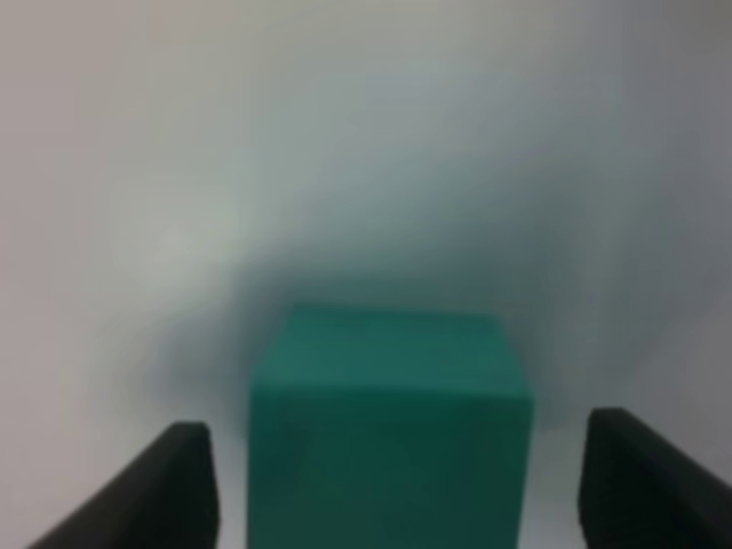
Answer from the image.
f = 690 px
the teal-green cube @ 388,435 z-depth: 11 cm.
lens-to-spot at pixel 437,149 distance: 13 cm.
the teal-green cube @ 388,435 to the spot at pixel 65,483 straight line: 8 cm.
